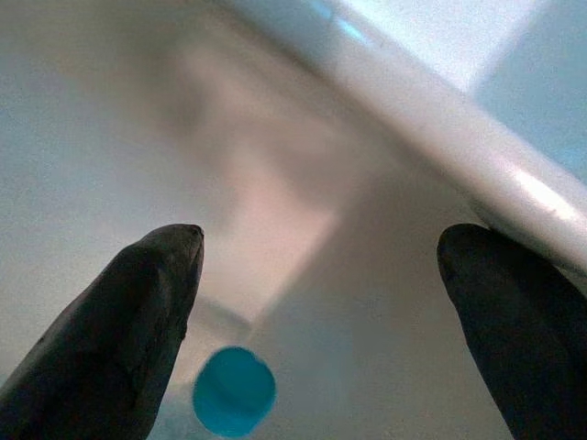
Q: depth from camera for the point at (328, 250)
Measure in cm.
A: I'd estimate 17.8 centimetres.
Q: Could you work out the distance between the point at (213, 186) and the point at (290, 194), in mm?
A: Best guess: 36 millimetres.
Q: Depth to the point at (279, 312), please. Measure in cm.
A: The point at (279, 312) sits about 18.8 centimetres away.
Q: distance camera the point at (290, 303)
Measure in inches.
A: Roughly 7.4 inches.
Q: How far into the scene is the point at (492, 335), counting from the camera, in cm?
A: It's about 7.2 centimetres away.
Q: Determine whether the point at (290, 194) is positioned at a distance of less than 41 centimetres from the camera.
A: yep
